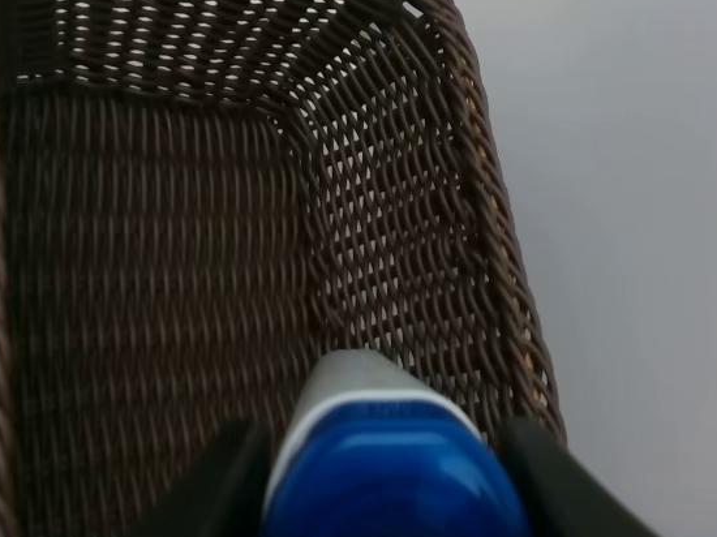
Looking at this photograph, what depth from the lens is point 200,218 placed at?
341 millimetres

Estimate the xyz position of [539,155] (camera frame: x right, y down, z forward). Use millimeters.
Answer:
(94, -59, 410)

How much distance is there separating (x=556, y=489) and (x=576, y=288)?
0.30 metres

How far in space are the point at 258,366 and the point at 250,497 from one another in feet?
0.80

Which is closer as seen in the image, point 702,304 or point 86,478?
point 86,478

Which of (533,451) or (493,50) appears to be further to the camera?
(493,50)

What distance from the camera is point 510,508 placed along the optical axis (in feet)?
0.30

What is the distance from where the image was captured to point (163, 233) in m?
0.33

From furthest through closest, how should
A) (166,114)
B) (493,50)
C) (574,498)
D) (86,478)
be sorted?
(493,50), (166,114), (86,478), (574,498)

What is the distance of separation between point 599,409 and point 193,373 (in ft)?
0.61

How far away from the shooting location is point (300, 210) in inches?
14.63

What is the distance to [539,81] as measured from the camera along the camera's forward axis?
0.42 meters

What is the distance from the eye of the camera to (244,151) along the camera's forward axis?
1.189 feet

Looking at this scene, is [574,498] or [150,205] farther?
[150,205]

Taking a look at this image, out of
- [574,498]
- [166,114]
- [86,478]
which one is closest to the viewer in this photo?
[574,498]

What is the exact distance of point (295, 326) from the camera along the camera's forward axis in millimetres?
359

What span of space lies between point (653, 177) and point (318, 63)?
172 millimetres

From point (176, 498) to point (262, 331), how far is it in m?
0.26

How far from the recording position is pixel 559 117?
0.41 metres

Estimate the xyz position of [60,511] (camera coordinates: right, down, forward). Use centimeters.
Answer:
(-10.5, 8.5, 28.0)

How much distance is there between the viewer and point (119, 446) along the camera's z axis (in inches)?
11.73

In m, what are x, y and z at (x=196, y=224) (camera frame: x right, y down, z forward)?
(-0.070, -0.019, 0.339)

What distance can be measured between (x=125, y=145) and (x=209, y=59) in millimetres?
52
